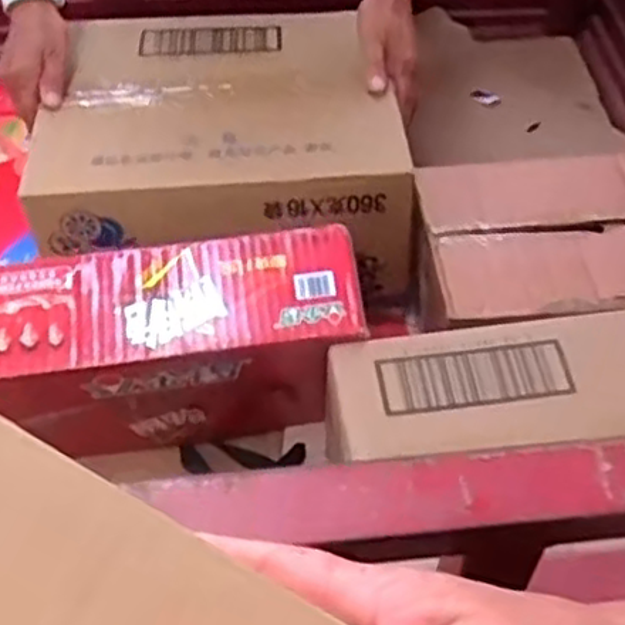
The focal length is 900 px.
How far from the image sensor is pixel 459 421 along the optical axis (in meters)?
0.688

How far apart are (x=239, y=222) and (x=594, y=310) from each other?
33.2 cm

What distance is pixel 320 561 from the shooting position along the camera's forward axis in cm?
29.5

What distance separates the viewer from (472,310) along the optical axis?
0.792m

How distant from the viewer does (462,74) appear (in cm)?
128.5

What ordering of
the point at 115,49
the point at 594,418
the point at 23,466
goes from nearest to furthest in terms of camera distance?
the point at 23,466, the point at 594,418, the point at 115,49

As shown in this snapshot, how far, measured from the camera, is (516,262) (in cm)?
83.3

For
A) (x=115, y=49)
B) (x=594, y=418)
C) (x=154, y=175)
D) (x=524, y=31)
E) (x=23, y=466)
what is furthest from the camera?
(x=524, y=31)

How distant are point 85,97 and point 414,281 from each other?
0.383 meters

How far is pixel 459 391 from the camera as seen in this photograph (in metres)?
0.706

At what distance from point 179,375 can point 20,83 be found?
0.367 metres

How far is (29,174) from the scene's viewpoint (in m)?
0.828

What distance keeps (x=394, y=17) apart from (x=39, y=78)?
35.8cm

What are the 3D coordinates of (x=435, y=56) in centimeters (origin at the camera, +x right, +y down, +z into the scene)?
(17.2, -36.0, 125.8)

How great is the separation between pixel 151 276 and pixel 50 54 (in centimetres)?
29.7

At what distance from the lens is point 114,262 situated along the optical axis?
2.472 ft

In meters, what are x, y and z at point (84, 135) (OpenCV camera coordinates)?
(-0.216, -0.168, 0.860)

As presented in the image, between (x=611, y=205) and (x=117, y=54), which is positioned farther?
(x=117, y=54)

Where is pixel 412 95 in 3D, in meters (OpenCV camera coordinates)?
(0.102, -0.220, 0.912)

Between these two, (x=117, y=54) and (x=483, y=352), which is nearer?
(x=483, y=352)

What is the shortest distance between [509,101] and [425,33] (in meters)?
0.179

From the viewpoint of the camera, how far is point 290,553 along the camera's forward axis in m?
0.297
